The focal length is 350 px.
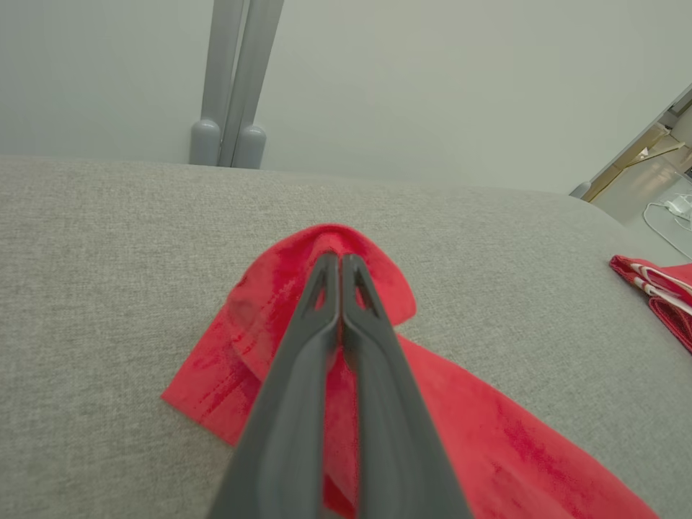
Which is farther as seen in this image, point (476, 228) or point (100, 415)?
point (476, 228)

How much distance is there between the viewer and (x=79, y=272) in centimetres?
15.2

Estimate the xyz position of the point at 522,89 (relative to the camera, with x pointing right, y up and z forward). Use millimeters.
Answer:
(323, 312, 636)

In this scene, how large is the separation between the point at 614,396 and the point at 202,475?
0.258 m

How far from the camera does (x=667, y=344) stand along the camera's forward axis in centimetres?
31.5

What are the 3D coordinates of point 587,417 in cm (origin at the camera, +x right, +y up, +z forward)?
(14.4, -9.5, 21.4)

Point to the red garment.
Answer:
[488, 447]

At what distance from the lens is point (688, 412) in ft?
0.861

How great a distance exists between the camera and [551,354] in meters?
0.239

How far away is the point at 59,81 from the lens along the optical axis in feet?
1.219

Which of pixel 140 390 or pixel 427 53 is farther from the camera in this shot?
pixel 427 53

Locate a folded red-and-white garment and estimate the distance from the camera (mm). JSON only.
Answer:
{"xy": [682, 317], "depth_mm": 331}

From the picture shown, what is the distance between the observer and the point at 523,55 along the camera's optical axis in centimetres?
57.6

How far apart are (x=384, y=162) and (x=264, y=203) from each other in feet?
1.546

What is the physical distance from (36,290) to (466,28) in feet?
1.946

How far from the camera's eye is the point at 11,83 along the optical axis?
354 millimetres

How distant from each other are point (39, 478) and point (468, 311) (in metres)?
0.224

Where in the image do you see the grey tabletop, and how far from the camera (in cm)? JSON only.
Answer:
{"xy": [33, 303], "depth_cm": 13.5}

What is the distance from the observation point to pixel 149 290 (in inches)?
6.26

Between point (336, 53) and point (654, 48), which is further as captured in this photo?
point (654, 48)
